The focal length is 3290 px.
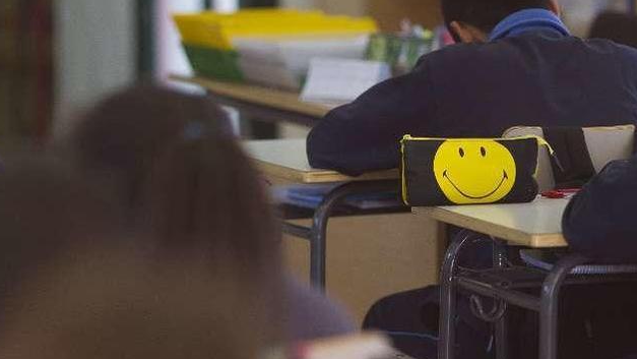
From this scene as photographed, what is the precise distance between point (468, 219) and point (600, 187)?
0.41 m

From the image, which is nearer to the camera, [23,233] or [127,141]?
[23,233]

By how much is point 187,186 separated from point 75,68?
37.9ft

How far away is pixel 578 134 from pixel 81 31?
8.24 m

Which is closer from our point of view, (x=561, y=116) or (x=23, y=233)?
(x=23, y=233)

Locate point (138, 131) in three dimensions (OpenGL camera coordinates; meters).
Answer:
(-0.17, 0.05, -3.18)

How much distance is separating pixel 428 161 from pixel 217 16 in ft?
14.7

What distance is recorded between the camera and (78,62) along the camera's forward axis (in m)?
14.3

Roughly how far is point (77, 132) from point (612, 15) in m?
6.69

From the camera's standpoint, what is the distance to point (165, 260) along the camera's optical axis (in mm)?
1808

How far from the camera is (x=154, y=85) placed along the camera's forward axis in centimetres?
327

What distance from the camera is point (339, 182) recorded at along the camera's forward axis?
23.2ft

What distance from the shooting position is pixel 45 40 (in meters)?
14.3

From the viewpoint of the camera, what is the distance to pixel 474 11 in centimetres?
736

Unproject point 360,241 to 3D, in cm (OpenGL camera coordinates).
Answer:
(11, -16, -862)

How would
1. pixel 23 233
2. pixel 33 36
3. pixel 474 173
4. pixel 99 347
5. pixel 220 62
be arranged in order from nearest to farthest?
pixel 99 347, pixel 23 233, pixel 474 173, pixel 220 62, pixel 33 36

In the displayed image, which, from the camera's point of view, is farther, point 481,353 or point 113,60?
point 113,60

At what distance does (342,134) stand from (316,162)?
128 millimetres

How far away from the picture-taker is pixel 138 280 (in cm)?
161

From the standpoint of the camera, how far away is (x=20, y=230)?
2417 mm

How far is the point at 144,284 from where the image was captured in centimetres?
161

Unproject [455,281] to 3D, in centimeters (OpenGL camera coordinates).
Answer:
(25, -18, -596)

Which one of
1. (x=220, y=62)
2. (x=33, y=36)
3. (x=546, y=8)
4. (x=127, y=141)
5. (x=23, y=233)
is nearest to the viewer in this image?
(x=23, y=233)
